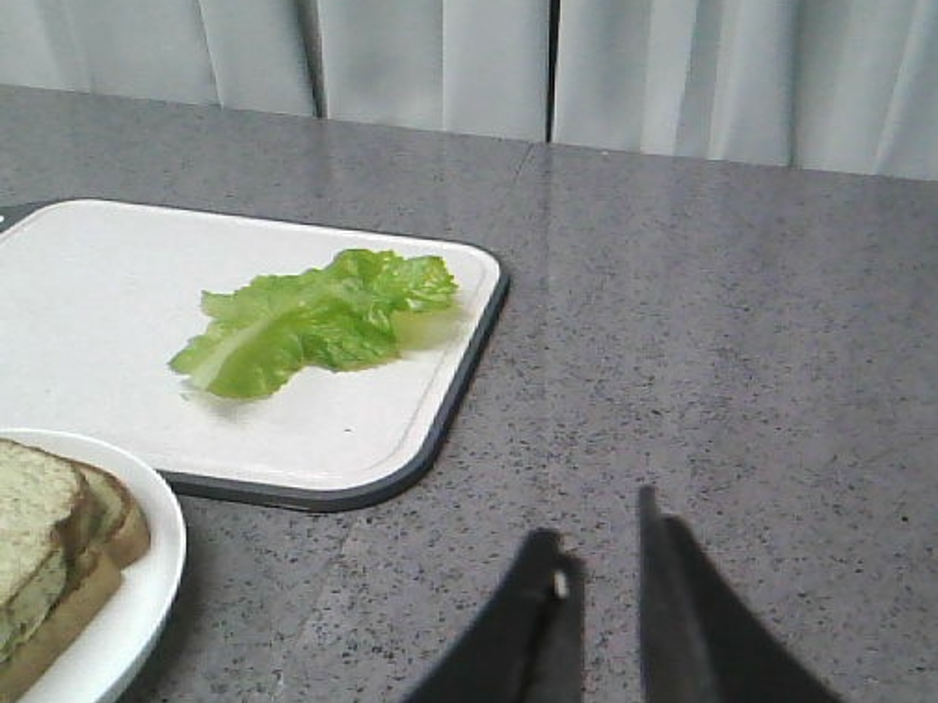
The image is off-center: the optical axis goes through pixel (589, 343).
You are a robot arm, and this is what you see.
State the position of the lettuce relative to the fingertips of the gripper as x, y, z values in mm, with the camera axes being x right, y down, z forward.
(-141, -45, 367)
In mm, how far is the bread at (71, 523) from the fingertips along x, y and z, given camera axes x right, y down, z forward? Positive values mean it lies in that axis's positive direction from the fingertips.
(-186, 32, 210)
